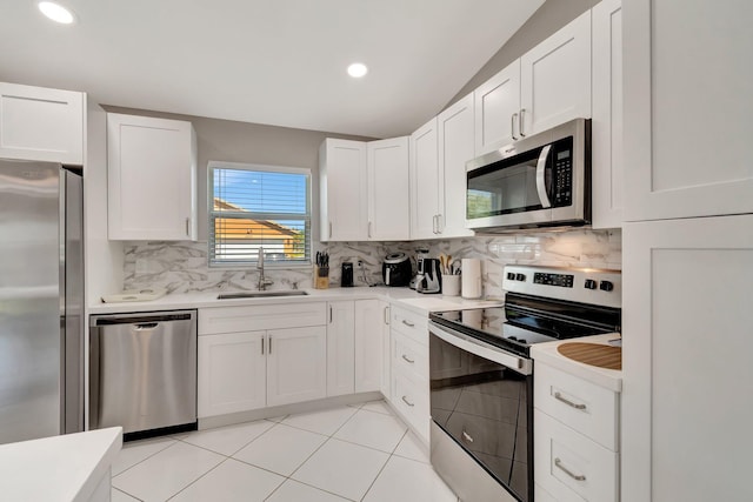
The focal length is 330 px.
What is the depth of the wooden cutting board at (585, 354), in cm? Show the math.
Endpoints: (557, 349), (621, 358)
True span ≈ 23.4 cm
Apparent span = √((621 − 557)² + (358 − 349)²) = 65 px
Distance = focal length × true span / apparent span = 330 × 23.4 / 65 = 118.8 cm
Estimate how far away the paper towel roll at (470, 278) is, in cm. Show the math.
Endpoints: (471, 257), (471, 299)
True span ≈ 29.9 cm
Apparent span = 299 − 257 = 42 px
Distance = focal length × true span / apparent span = 330 × 29.9 / 42 = 234.9 cm
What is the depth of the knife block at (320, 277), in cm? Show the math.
Endpoints: (321, 266), (321, 289)
True span ≈ 22.1 cm
Apparent span = 289 − 266 = 23 px
Distance = focal length × true span / apparent span = 330 × 22.1 / 23 = 317.1 cm
